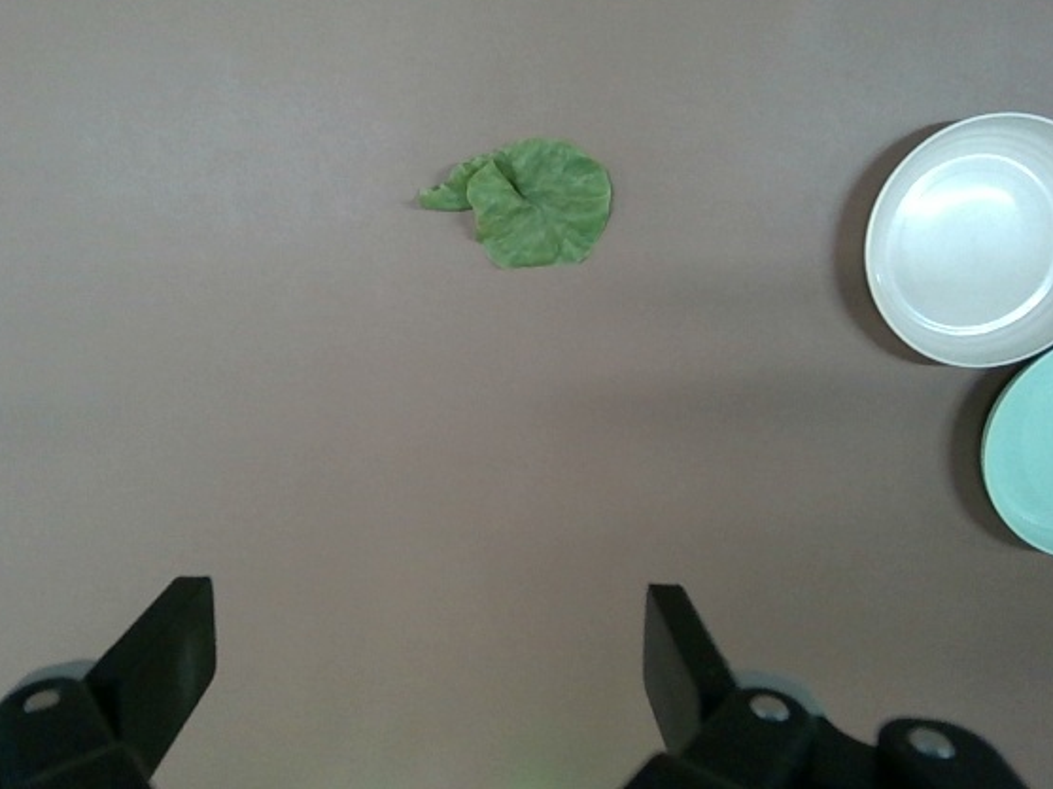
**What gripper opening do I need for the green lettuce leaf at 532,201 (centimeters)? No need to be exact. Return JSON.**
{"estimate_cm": 12}

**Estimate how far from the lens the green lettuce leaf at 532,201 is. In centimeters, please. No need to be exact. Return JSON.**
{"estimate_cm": 59}

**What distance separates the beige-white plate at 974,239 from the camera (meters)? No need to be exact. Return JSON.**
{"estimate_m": 0.58}

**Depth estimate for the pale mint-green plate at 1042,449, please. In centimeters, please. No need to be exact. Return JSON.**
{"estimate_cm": 61}

